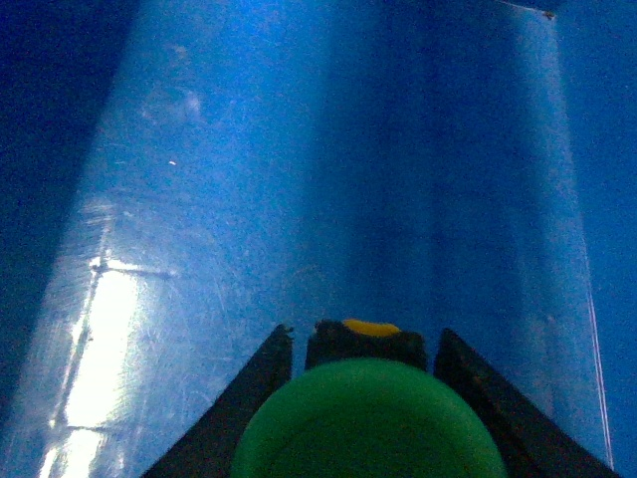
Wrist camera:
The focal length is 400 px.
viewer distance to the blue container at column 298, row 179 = 21.3 cm
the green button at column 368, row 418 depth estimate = 6.4 cm
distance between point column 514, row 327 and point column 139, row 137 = 21.9 cm
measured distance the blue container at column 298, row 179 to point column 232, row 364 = 9.9 cm
